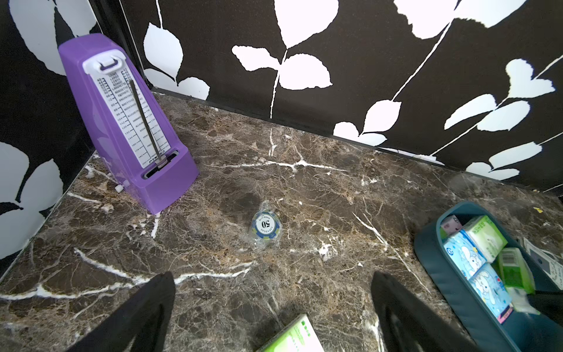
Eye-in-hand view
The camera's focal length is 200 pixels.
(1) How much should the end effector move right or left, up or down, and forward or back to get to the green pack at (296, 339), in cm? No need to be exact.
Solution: It needs 2 cm right, 19 cm down and 6 cm forward.
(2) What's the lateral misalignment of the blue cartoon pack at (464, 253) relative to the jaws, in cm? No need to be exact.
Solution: That's 30 cm right.
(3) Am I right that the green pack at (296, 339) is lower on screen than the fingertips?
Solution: Yes.
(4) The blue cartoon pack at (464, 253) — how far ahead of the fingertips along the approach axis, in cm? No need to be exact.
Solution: Looks like 16 cm.
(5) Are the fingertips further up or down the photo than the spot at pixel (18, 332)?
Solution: In the photo, the fingertips appear further up.
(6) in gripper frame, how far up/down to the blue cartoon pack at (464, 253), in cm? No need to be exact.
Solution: For the arm to point straight at the blue cartoon pack at (464, 253), its up/down shift in the gripper's own frame is 17 cm down.
